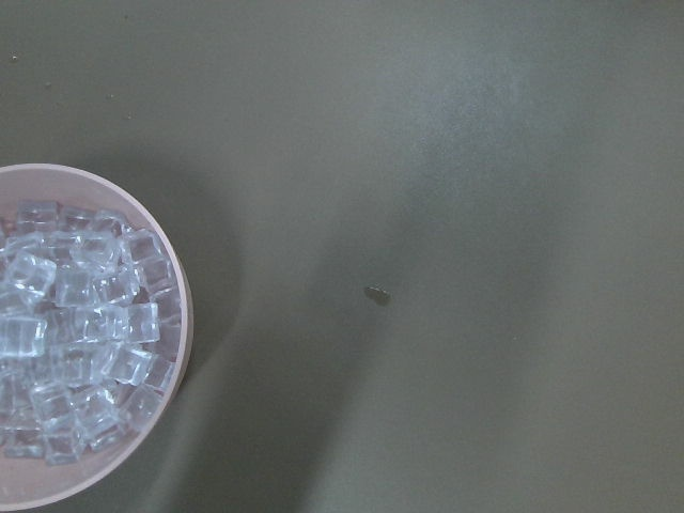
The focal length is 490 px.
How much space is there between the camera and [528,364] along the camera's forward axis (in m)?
0.375

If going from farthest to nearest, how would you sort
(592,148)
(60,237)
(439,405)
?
(592,148)
(439,405)
(60,237)

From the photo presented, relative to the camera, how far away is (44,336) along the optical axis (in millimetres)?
314

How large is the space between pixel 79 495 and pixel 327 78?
378 millimetres

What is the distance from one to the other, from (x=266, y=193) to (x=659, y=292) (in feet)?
1.046

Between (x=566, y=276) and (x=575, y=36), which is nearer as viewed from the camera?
(x=566, y=276)

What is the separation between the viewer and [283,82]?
16.45 inches

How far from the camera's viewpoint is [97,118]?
16.30 inches

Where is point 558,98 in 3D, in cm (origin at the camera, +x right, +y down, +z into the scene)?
(18.0, -13.1, 41.3)

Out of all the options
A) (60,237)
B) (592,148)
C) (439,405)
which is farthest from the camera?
(592,148)

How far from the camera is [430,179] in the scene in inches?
15.82

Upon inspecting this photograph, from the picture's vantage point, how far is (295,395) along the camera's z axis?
1.225 ft

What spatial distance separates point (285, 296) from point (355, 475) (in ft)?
0.466

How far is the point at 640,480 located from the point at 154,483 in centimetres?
35.7

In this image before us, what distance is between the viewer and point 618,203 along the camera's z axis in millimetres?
396

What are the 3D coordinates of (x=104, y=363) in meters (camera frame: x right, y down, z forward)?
(-0.154, 0.070, 0.318)

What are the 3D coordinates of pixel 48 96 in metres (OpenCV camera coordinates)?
(-0.250, -0.134, 0.418)

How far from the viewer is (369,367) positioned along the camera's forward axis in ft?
1.235

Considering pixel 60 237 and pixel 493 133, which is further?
pixel 493 133

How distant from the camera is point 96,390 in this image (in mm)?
321

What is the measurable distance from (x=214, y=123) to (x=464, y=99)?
8.26 inches

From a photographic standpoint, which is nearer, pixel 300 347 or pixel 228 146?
pixel 300 347

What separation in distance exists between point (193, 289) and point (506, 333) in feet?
0.804
